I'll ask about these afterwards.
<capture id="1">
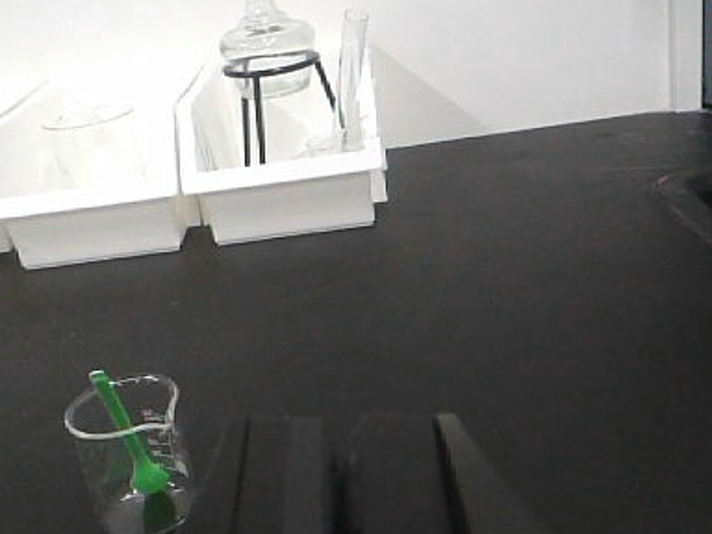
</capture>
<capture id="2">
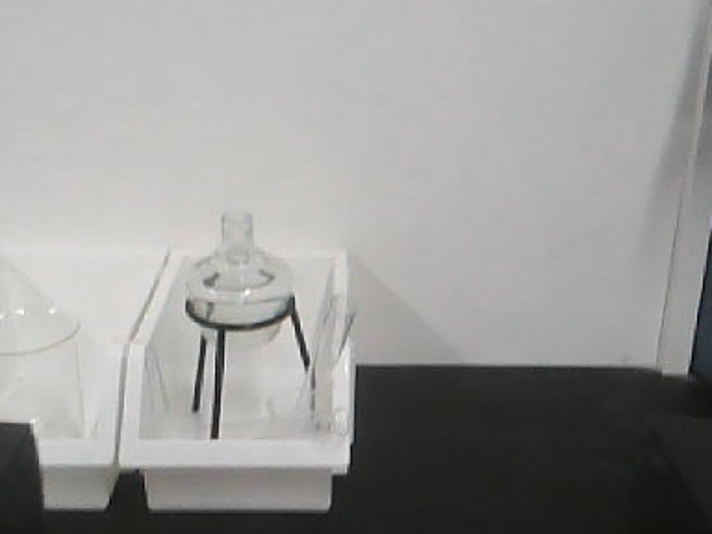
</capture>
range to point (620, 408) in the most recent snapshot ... 78.6 cm
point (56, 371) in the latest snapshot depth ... 67.1 cm
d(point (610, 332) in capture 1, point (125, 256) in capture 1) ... 39.2 cm
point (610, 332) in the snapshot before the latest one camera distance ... 52.2 cm
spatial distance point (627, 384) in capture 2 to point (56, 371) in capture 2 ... 48.4 cm
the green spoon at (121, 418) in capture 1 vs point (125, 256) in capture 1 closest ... the green spoon at (121, 418) in capture 1
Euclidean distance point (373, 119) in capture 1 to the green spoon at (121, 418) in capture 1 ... 36.3 cm
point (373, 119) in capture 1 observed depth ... 69.0 cm
